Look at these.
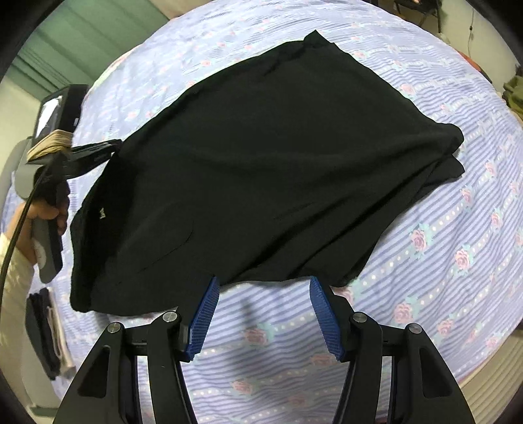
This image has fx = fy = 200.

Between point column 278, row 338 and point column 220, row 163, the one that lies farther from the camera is point column 220, row 163.
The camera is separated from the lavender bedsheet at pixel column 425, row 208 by 14 cm.
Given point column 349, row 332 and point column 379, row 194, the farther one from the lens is point column 379, row 194.
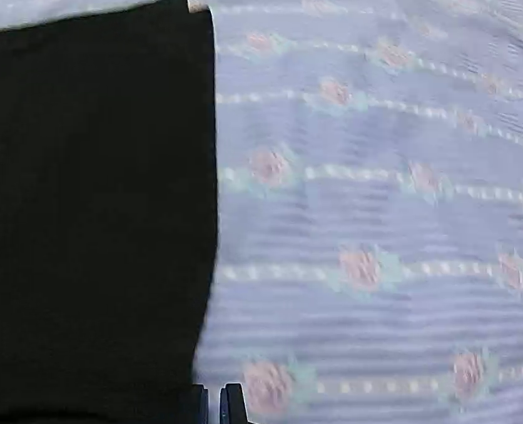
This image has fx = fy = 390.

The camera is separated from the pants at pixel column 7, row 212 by 15 cm.
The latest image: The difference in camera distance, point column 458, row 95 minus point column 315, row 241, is 6 cm.
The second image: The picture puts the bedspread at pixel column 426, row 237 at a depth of 17 cm.
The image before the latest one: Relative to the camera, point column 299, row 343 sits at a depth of 14 cm.
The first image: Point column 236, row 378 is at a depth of 15 cm.
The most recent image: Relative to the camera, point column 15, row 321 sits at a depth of 13 cm.
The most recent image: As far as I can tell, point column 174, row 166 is 17 cm from the camera.
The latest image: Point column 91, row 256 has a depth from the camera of 15 cm.
